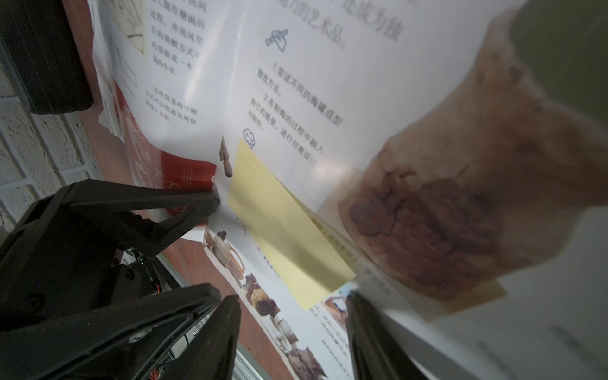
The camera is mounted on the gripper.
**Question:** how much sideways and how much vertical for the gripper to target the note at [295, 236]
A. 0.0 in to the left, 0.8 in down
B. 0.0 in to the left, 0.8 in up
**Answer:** B.

